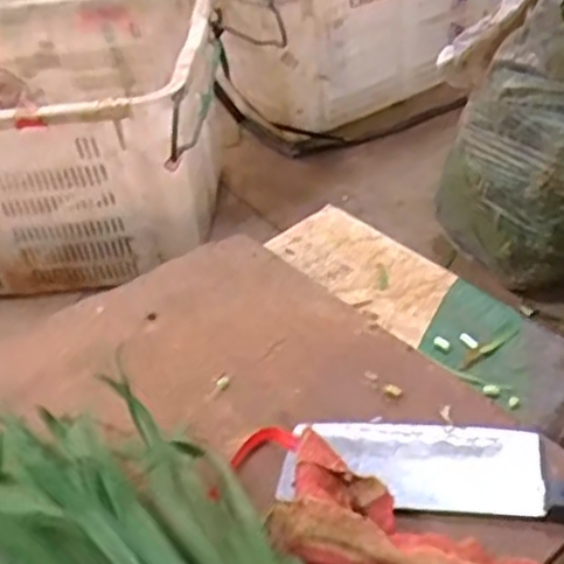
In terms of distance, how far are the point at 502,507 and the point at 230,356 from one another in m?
0.25

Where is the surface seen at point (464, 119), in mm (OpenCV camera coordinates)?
(266, -237, 1177)

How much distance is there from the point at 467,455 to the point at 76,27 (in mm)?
1183

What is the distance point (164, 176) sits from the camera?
120.3 cm

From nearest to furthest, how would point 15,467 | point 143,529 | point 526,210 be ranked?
1. point 143,529
2. point 15,467
3. point 526,210

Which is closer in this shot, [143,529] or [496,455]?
[143,529]

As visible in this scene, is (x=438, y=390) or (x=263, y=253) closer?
(x=438, y=390)

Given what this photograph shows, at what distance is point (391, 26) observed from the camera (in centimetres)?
156.3

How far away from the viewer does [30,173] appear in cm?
119.9

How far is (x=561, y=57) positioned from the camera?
95.1 cm

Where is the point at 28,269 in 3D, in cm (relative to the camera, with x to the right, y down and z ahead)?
(-39.8, -2.1, 133.1)

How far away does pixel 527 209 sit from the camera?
108.9cm

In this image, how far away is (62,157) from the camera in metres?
1.18

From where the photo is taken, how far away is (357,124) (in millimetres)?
1627

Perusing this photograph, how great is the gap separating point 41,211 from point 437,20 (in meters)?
0.87

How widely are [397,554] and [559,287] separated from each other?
0.80 meters

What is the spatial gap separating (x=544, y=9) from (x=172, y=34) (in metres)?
0.76

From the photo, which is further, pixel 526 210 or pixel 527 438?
pixel 526 210

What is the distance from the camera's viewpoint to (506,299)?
1246 millimetres

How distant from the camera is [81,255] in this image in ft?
4.30

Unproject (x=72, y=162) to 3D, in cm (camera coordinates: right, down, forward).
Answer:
(-29.6, -17.0, 118.7)

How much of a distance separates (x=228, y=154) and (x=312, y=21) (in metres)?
0.31

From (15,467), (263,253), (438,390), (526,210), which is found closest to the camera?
(15,467)
